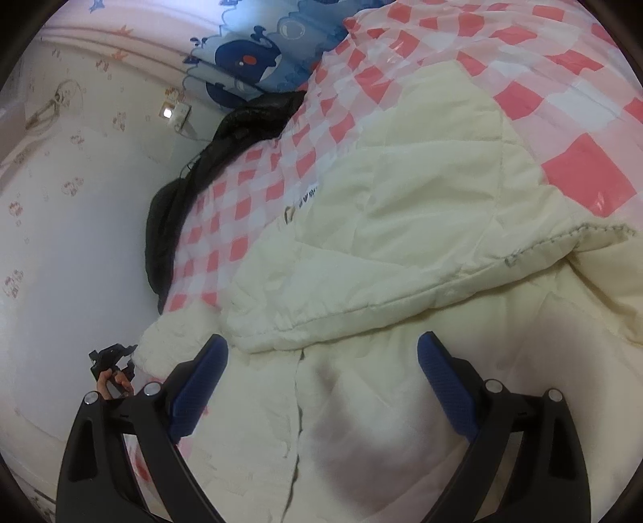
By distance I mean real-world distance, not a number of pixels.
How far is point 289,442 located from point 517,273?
186 millimetres

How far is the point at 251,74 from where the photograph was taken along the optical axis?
2.154 feet

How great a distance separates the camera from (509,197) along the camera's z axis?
0.100 m

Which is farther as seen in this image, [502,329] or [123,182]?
[123,182]

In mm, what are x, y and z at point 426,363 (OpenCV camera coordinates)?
(47, 42, 100)

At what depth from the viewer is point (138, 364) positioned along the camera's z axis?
0.485 meters

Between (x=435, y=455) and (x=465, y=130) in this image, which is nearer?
(x=435, y=455)

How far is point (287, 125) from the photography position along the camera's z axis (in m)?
0.629

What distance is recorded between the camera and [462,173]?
0.121m

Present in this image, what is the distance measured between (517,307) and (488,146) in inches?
3.73

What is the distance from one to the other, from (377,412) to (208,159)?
0.850m

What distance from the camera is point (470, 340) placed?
102mm

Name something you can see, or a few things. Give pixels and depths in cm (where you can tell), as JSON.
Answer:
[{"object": "red-and-white checked bed cover", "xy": [523, 81]}, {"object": "large cream padded jacket", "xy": [402, 241], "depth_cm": 14.4}, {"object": "blue whale-print curtain", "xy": [257, 60], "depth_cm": 63.3}]

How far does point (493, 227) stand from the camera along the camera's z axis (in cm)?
10.3

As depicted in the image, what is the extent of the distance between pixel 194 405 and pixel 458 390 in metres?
0.097

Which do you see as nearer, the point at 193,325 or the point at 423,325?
the point at 423,325

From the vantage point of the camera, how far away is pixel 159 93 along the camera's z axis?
70.5cm

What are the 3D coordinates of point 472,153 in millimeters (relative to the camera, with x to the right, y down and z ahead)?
(91, -70, 118)
